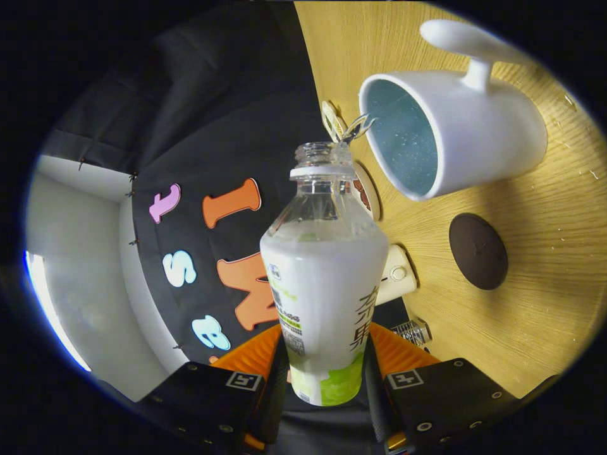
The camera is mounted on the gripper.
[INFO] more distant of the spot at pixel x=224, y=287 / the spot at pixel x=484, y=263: spot at pixel x=224, y=287
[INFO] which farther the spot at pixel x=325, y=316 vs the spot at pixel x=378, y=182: spot at pixel x=378, y=182
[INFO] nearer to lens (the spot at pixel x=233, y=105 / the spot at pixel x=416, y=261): spot at pixel x=416, y=261
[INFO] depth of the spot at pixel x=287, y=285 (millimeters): 81
